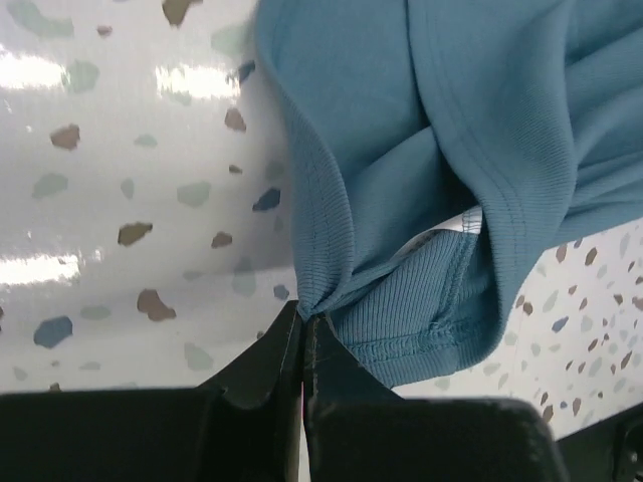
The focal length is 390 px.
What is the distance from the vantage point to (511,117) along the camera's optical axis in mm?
195

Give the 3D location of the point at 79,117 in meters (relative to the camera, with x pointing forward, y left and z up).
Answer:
(0.152, 0.097, 0.050)

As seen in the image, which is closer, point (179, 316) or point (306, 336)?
point (306, 336)

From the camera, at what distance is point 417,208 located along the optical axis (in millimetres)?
196

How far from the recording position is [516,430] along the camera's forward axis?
32mm

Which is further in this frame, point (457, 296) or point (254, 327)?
point (254, 327)

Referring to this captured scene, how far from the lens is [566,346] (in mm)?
333

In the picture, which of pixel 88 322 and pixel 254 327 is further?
pixel 254 327

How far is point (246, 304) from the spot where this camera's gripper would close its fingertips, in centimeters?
6.2

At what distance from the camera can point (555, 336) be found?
322 millimetres

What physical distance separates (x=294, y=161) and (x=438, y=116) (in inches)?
3.62

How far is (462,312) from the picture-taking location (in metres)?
0.170

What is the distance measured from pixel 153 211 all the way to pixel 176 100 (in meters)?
0.048

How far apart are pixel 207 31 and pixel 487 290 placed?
164mm

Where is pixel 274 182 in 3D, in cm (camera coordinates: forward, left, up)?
(19.1, 2.6, 3.0)

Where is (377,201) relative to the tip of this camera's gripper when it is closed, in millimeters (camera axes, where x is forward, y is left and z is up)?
(35, -31, 44)

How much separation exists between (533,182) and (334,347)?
5.33 inches

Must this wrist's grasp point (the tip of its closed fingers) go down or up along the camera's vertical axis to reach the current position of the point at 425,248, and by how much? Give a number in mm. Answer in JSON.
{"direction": "up", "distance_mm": 23}

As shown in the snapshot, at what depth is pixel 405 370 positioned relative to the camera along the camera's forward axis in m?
0.160

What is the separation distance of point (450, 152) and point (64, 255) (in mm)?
181

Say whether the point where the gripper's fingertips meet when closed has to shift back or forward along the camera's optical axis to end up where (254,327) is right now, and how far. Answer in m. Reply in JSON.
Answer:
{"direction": "forward", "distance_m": 0.057}

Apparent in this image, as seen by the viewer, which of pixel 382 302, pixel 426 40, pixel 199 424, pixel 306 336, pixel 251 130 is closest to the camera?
pixel 199 424

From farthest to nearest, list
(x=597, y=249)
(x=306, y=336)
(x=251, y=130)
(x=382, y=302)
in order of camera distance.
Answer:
(x=597, y=249)
(x=251, y=130)
(x=382, y=302)
(x=306, y=336)

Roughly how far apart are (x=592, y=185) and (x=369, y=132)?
0.134m

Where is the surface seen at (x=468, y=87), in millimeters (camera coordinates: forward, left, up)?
(208, -75, 84)

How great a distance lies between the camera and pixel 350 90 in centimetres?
19.5

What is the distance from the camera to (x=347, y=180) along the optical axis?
0.634ft
